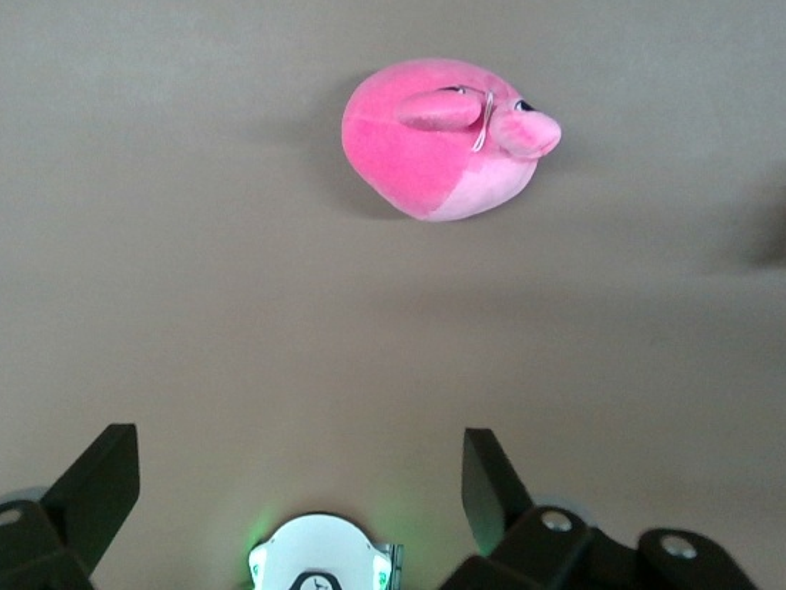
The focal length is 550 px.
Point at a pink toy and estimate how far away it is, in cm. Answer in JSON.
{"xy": [440, 134], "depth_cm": 44.4}
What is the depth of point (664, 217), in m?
0.594
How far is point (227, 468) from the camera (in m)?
0.696
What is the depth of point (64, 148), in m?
0.619
